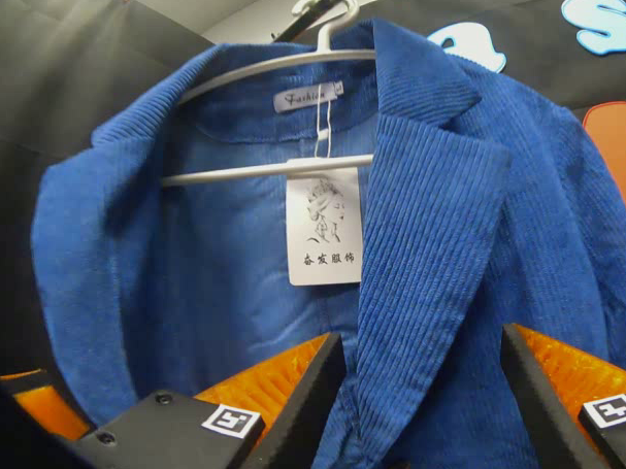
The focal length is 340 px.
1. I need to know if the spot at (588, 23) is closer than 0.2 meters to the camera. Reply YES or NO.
NO
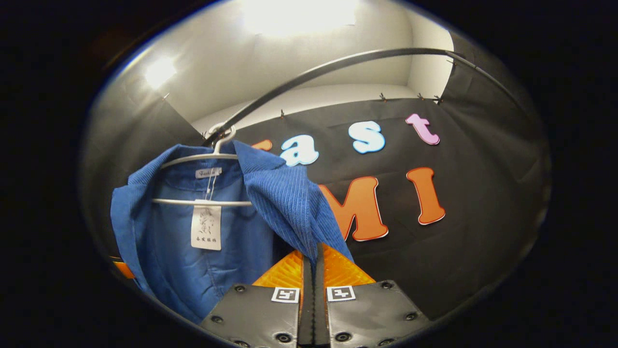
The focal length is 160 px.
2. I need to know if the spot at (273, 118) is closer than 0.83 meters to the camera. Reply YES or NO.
NO
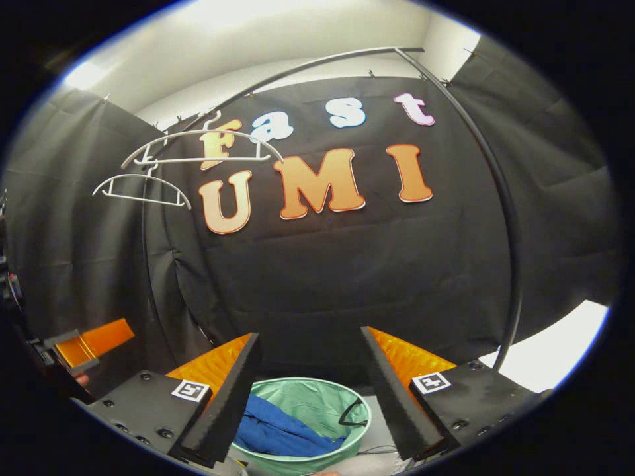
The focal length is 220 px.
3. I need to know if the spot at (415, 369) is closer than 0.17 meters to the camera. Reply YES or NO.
YES
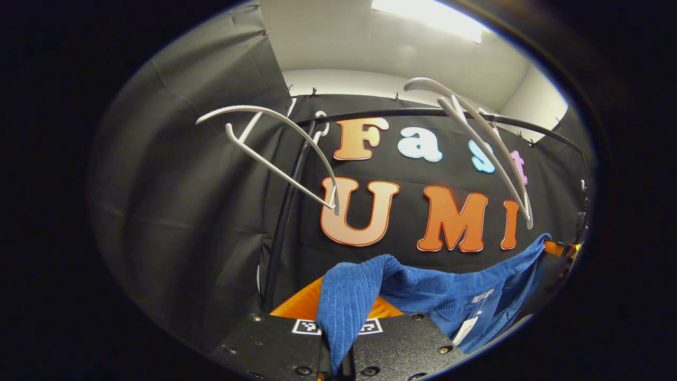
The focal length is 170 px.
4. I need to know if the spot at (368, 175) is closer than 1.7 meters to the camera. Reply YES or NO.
YES
